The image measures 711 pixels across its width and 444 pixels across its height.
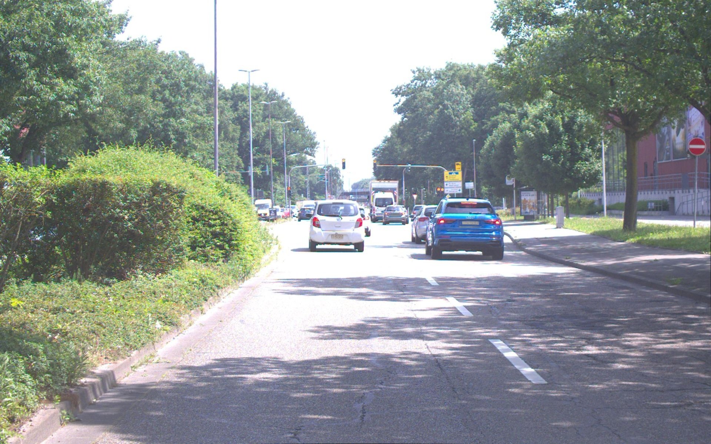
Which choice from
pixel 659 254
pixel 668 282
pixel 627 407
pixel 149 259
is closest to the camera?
pixel 627 407

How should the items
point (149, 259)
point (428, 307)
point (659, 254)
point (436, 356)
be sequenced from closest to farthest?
point (436, 356) < point (428, 307) < point (149, 259) < point (659, 254)

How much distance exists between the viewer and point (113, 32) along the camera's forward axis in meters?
66.1

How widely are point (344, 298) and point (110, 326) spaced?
7606 millimetres

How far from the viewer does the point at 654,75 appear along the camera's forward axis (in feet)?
120

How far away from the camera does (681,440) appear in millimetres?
8089

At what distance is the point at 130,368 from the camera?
10.5 metres

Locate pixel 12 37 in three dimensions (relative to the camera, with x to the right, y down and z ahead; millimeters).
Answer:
(-12079, -6345, 45043)

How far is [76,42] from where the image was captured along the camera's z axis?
59.4m

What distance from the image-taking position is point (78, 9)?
59.7 m

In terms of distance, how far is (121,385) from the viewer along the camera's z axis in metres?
10.00

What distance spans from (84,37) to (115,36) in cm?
1016

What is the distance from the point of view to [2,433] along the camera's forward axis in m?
7.01

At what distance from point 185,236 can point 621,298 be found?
264 inches

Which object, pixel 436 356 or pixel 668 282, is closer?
pixel 436 356

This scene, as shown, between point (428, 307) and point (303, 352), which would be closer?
point (303, 352)

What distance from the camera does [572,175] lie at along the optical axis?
253 ft

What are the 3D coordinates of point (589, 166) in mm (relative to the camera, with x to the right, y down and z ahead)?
(14289, -3045, 76590)

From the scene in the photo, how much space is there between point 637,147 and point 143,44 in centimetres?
3441

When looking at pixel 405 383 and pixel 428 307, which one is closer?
pixel 405 383

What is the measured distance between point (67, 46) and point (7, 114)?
4.19m

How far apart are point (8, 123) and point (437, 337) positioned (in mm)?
46146

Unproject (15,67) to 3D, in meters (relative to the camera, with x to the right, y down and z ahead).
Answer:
(-12.62, -5.56, 47.44)
